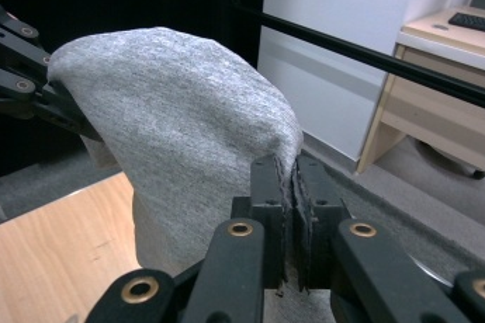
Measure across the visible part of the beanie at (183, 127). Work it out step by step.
Actual size ~ 7.7 cm
Endpoints: (116, 161), (270, 85)
Size in the image = sqrt((270 - 116)**2 + (161 - 85)**2) = 172 px
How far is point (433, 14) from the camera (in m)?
1.286
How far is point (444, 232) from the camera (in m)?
1.302
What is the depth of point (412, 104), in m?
1.252
